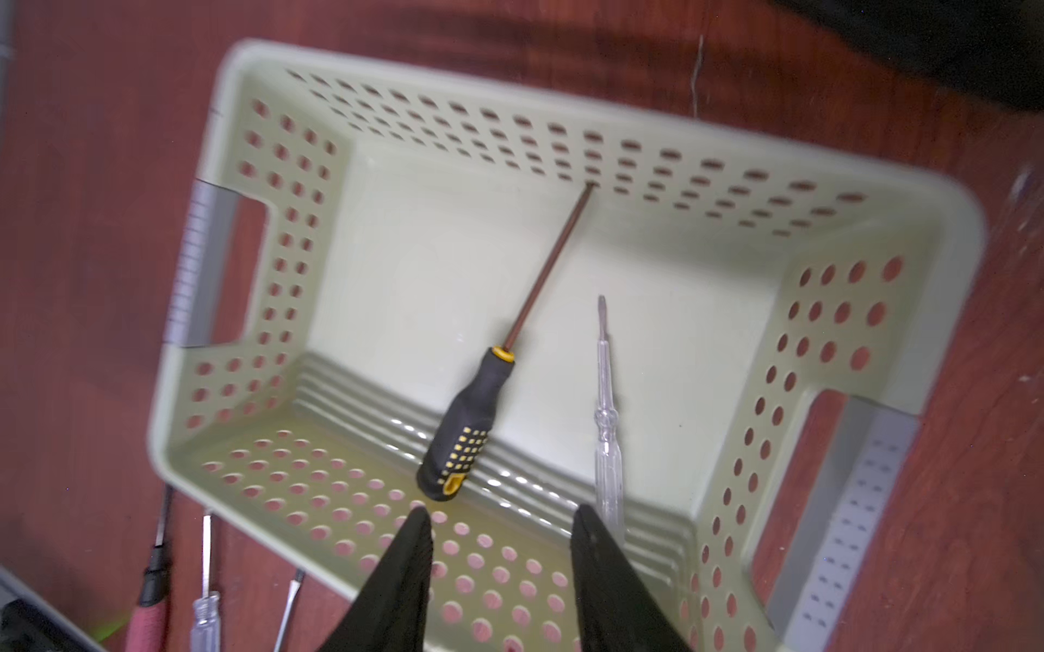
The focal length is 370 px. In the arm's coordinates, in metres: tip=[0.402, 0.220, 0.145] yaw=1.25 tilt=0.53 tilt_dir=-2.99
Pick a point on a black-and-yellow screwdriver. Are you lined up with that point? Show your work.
Black-and-yellow screwdriver: at (470, 418)
Spot straight below the gripper: (563, 415)
Offset right in the picture ≈ -0.049 m
Offset up in the picture ≈ -0.001 m
Picture right, in the arm's axes = (cos(yaw), sin(yaw)) = (cos(1.25), sin(1.25)) = (0.315, 0.949)
Picture up, in the arm's axes = (-sin(yaw), cos(yaw)) = (-0.949, 0.315)
Move = offset right * picture right + offset up * picture up = -0.049 * (0.315, 0.949) + (-0.001) * (-0.949, 0.315) = (-0.014, -0.047) m
Goal = tip + move = (0.402, 0.220) + (-0.014, -0.047) = (0.388, 0.173) m
Distance to move = sqrt((-0.014)^2 + (-0.047)^2) = 0.049 m
Lined up (within 0.02 m)? 0.049 >= 0.02, so no
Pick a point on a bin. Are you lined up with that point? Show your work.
Bin: at (238, 61)
Spot straight below the gripper: (563, 415)
Offset right in the picture ≈ -0.146 m
Offset up in the picture ≈ 0.166 m
Picture right, in the arm's axes = (cos(yaw), sin(yaw)) = (cos(1.25), sin(1.25)) = (0.315, 0.949)
Picture up, in the arm's axes = (-sin(yaw), cos(yaw)) = (-0.949, 0.315)
Move = offset right * picture right + offset up * picture up = -0.146 * (0.315, 0.949) + 0.166 * (-0.949, 0.315) = (-0.204, -0.086) m
Goal = tip + move = (0.402, 0.220) + (-0.204, -0.086) = (0.198, 0.134) m
Distance to move = sqrt((-0.204)^2 + (-0.086)^2) = 0.221 m
Lined up (within 0.02 m)? 0.221 >= 0.02, so no
